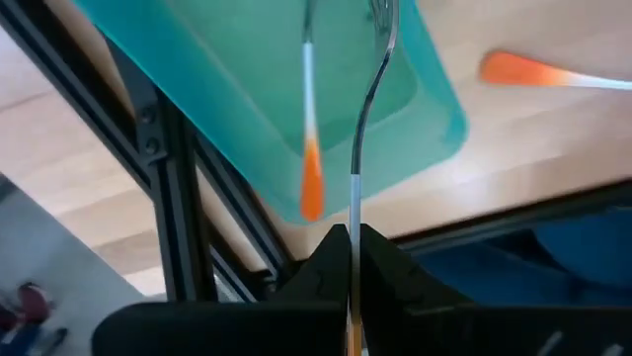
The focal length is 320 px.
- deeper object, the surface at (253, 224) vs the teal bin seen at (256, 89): the surface at (253, 224)
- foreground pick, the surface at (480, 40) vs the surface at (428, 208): the surface at (480, 40)
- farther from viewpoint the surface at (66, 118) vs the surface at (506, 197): the surface at (506, 197)
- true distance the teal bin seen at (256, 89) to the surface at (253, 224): 123 millimetres
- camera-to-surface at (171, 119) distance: 192 millimetres
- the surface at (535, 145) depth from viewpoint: 262 millimetres
